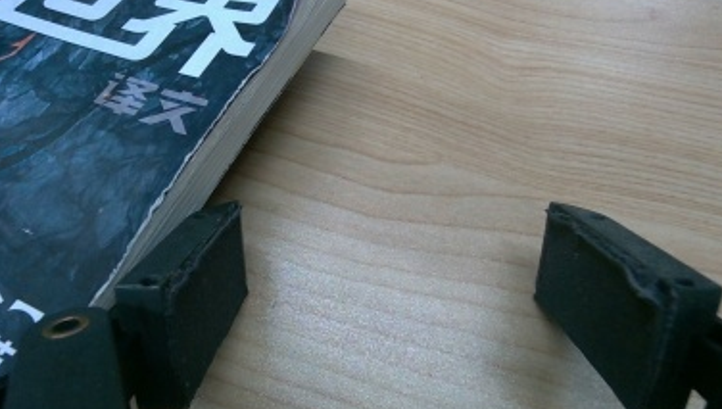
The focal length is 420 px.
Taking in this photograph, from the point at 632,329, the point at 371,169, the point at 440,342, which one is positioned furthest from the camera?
the point at 371,169

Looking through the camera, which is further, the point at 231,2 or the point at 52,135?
the point at 231,2

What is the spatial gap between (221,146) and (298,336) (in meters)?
0.05

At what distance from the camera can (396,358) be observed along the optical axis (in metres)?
0.10

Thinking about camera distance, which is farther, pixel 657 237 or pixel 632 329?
pixel 657 237

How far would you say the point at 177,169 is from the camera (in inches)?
3.29

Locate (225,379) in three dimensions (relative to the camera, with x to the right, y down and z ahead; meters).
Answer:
(-0.030, 0.039, 0.093)

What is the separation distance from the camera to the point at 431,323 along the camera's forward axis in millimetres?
100

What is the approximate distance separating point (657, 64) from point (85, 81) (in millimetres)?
170

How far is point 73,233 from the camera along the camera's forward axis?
0.08 metres

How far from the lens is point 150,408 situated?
6.3 cm

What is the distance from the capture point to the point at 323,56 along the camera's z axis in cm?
14.2

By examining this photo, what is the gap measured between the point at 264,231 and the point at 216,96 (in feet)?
0.12

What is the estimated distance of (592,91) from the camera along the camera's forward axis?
0.445 ft

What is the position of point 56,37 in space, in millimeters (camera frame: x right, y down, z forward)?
(-71, -39, 96)

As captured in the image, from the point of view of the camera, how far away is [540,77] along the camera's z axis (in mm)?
138

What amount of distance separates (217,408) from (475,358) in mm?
58

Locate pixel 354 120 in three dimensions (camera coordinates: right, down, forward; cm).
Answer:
(-0.2, -2.6, 12.9)

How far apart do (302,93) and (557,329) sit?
9.9 cm

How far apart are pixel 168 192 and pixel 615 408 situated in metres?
0.10

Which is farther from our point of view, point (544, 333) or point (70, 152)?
point (544, 333)

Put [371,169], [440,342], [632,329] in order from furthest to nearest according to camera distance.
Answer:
[371,169] > [440,342] > [632,329]

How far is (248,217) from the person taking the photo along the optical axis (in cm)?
11.3
